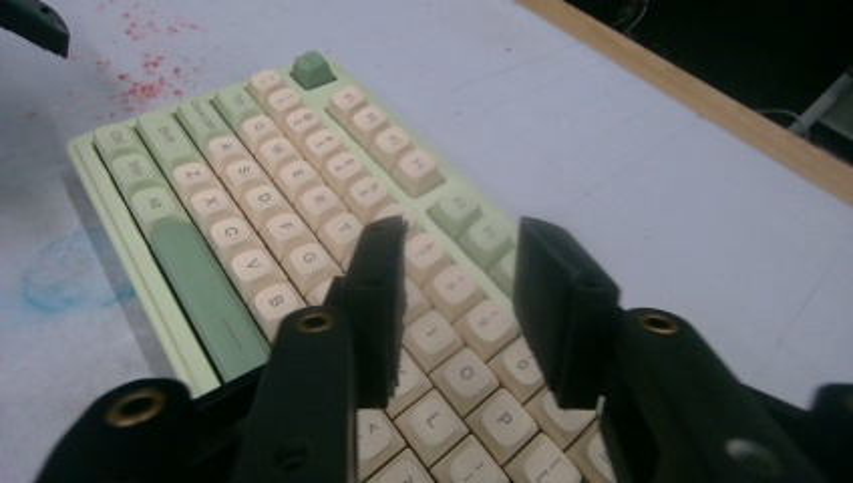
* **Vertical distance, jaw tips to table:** 8 cm
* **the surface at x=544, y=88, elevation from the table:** 0 cm
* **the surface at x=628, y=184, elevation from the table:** 0 cm
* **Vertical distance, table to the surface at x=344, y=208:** 3 cm
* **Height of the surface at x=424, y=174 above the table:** 4 cm
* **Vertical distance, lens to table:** 17 cm
